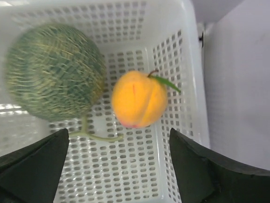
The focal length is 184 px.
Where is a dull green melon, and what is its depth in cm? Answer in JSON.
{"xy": [54, 72], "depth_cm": 18.5}
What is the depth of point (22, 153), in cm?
9.3
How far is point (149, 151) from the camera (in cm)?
31.4
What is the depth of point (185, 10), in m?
0.206
